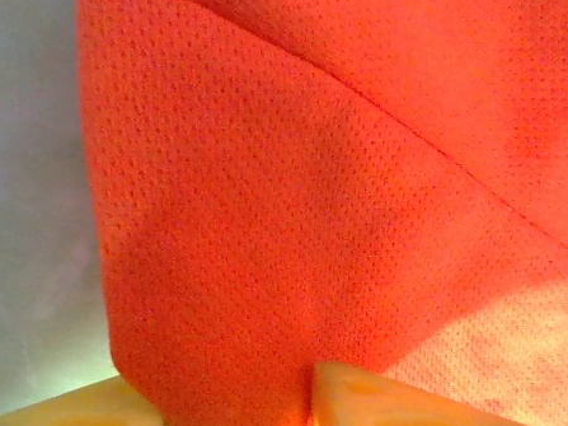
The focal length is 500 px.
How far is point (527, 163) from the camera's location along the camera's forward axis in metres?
0.099

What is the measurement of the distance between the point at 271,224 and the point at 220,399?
0.094ft

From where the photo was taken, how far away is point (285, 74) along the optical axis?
76mm

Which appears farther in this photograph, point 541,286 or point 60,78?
point 541,286

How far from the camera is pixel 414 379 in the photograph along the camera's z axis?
10.1cm

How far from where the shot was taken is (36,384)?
0.087 m

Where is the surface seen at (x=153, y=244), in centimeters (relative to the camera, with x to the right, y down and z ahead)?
(-1.9, 0.5, 7.2)

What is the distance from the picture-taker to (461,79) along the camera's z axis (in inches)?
3.52

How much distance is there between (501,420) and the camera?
0.071 metres

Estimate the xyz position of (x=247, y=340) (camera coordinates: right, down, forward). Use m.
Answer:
(-0.006, 0.020, 0.080)

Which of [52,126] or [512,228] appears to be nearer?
[52,126]

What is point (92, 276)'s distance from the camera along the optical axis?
0.083 meters

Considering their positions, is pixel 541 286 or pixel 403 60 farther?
pixel 541 286

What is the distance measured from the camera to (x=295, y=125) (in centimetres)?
7.9

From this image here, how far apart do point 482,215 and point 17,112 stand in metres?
0.083

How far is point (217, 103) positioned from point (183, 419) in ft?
0.158

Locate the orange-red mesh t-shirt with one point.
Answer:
[344,149]

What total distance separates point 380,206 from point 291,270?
19 millimetres
